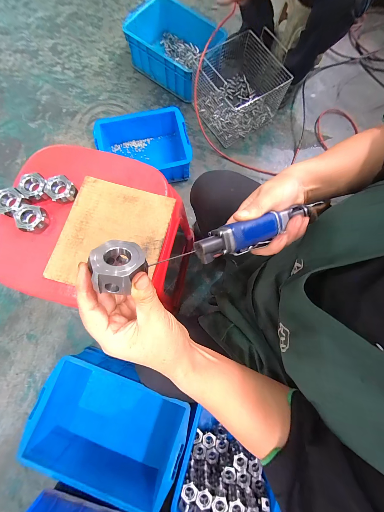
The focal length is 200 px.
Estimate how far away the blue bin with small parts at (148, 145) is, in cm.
88.5
